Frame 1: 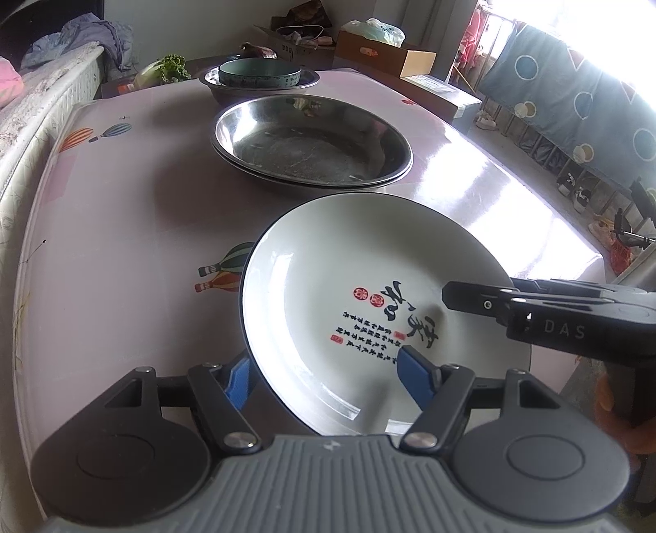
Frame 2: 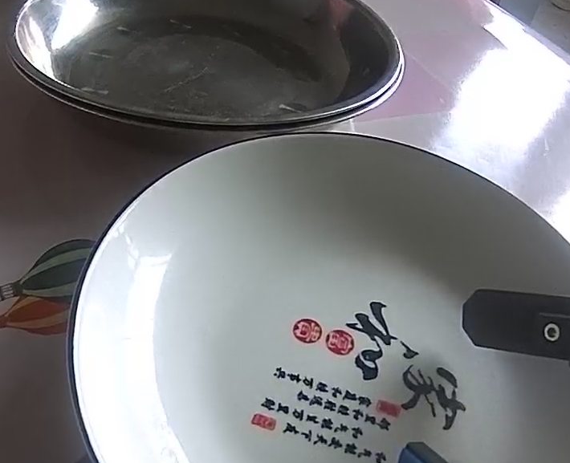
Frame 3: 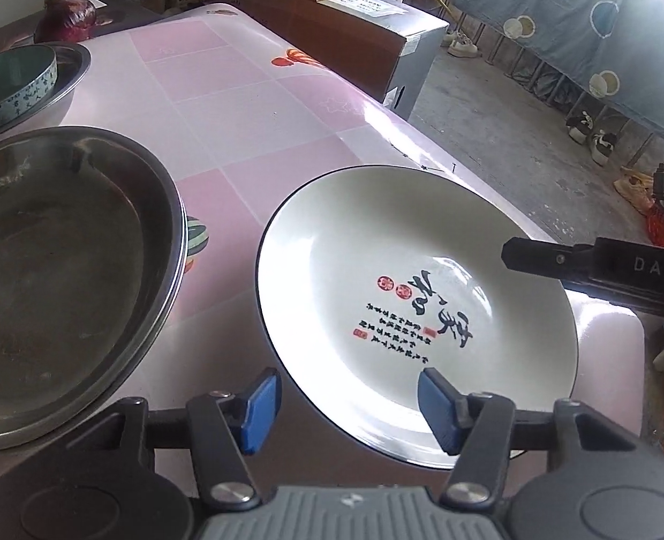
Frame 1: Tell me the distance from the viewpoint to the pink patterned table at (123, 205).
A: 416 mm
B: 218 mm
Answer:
B
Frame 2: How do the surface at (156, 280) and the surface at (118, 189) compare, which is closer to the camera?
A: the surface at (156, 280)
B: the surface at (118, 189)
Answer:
A
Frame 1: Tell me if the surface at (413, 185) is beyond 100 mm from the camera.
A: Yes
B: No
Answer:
A
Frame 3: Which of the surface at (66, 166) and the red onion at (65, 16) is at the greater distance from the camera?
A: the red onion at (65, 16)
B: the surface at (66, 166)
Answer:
A
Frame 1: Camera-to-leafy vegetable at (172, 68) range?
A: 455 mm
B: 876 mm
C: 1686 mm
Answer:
A
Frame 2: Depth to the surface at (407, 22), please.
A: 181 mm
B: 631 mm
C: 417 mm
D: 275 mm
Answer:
C
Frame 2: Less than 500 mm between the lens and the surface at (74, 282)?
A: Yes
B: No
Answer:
A
